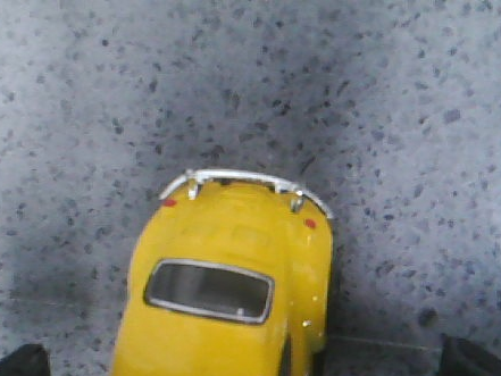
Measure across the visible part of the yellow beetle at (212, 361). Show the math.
True size ≈ 4.2 cm
Endpoints: (115, 351), (313, 373)
Size in the image = √((313 - 115)² + (373 - 351)²) = 199 px
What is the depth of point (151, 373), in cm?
10.1
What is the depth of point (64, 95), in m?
0.147
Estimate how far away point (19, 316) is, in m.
0.157
